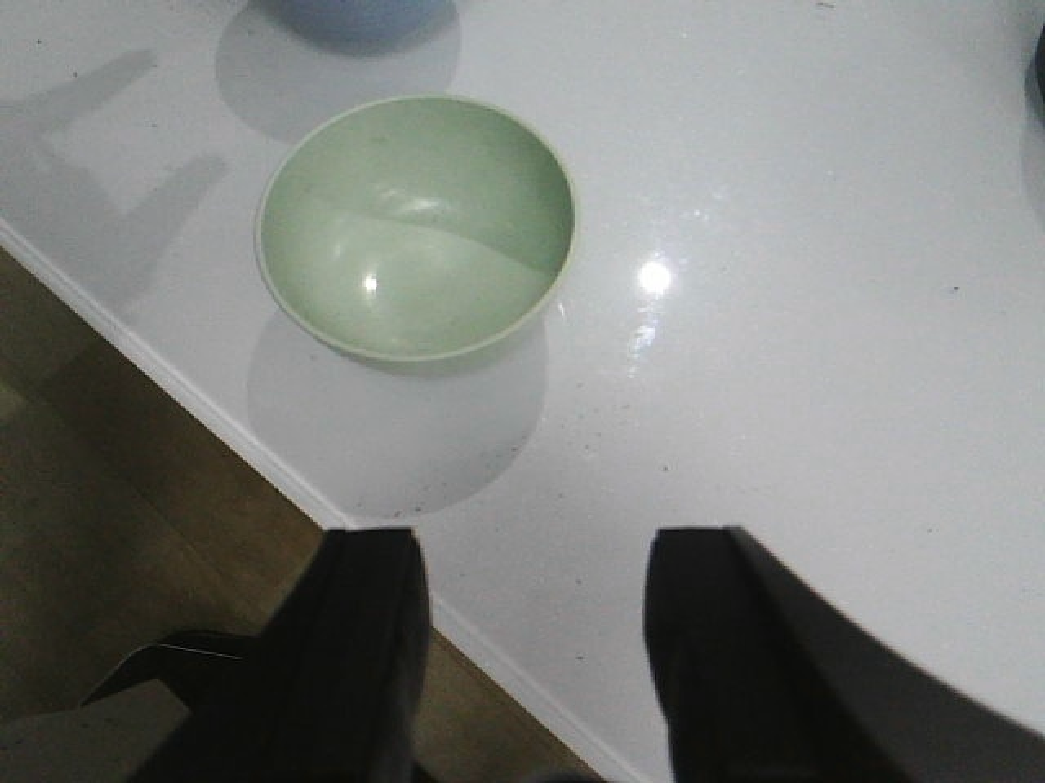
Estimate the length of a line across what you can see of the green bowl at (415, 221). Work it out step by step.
Physical size ≈ 13.0 cm
Edge pixels: (257, 228), (572, 228)
Size in the image = 572 - 257 = 315 px
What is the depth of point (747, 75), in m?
0.45
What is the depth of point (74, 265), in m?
0.40
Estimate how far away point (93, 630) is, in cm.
108.5
